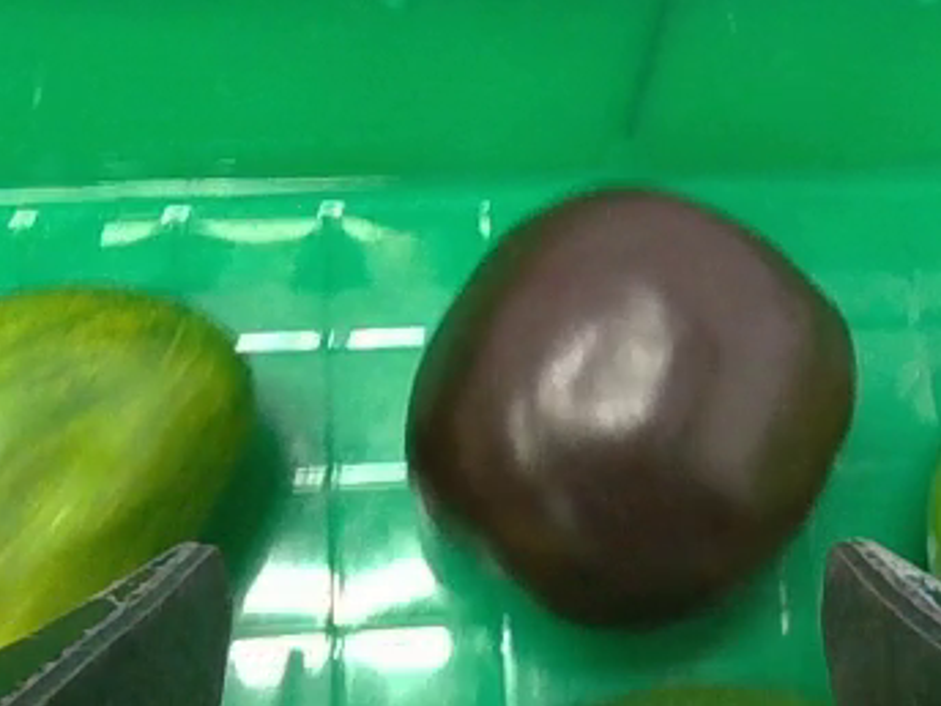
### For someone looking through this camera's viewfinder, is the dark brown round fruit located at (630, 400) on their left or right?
right

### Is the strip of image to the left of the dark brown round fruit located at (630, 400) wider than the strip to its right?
yes

